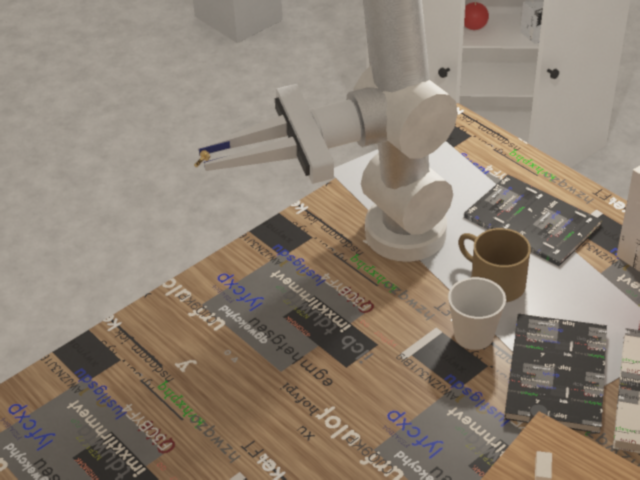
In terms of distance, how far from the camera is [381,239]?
185.6 centimetres

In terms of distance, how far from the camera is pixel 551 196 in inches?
76.91

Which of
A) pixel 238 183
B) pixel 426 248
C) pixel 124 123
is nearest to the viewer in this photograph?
pixel 426 248

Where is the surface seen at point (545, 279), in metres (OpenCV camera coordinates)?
(0.347, 0.061, 1.828)

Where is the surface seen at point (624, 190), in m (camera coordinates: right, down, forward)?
(0.836, -0.136, 3.267)

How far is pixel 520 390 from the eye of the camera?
5.418 ft

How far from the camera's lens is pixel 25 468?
1.602 m

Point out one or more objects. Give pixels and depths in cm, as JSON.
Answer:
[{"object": "mug", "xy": [499, 253], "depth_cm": 183.7}, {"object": "block", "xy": [543, 466], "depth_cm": 132.8}]

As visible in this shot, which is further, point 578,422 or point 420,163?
point 420,163

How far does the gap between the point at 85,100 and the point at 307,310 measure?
2.056 m

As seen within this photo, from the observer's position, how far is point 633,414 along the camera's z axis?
1.609 meters

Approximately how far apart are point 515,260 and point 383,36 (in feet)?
1.534

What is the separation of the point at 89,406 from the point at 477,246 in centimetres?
61.9

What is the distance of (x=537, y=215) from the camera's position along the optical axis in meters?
1.921

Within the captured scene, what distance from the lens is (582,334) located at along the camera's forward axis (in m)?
1.724

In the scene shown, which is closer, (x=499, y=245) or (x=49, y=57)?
(x=499, y=245)

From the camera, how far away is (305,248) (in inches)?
74.75

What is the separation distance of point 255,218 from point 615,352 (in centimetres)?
164.7
